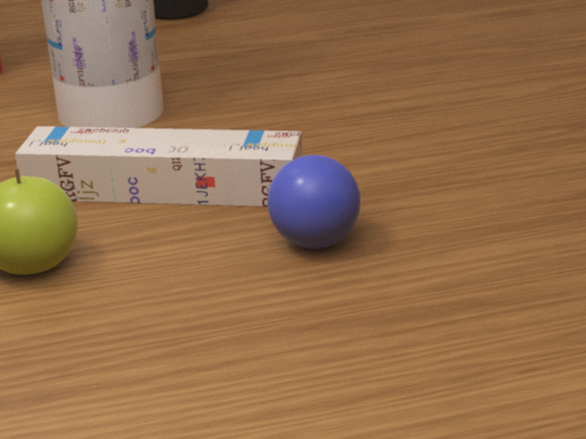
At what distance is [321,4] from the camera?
122.4 centimetres

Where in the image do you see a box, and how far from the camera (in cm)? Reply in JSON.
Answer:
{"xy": [159, 164], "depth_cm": 82.2}

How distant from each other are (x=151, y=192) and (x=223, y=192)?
0.168 feet

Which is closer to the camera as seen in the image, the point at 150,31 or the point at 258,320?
the point at 258,320

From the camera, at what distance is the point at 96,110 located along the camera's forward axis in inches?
37.13

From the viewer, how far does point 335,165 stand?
749 mm

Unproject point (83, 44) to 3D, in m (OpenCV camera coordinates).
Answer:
(-0.163, -0.136, 0.917)

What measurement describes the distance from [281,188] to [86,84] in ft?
0.856

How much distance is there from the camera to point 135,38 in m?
0.929

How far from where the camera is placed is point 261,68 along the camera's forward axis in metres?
1.067

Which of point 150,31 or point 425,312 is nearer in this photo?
point 425,312

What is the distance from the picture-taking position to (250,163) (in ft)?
2.663

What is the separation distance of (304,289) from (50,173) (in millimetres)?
223

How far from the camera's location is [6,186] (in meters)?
0.737

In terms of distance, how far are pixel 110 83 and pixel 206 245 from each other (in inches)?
8.48

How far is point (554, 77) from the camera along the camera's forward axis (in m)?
1.019

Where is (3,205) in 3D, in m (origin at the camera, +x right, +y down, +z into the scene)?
(-0.178, -0.008, 0.724)
